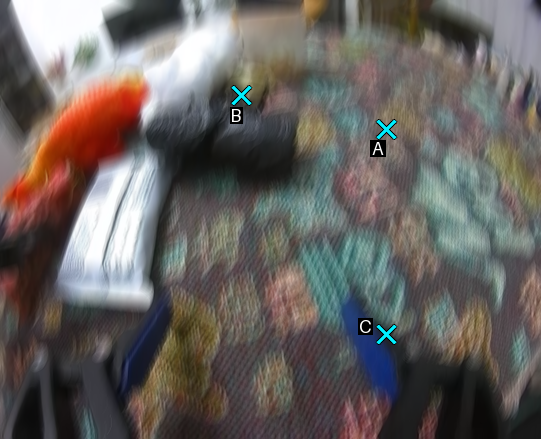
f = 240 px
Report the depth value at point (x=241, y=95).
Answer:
214 mm
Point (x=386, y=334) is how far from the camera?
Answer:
73 mm
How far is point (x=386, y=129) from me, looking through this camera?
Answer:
180 mm
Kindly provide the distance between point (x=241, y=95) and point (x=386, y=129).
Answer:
137 mm
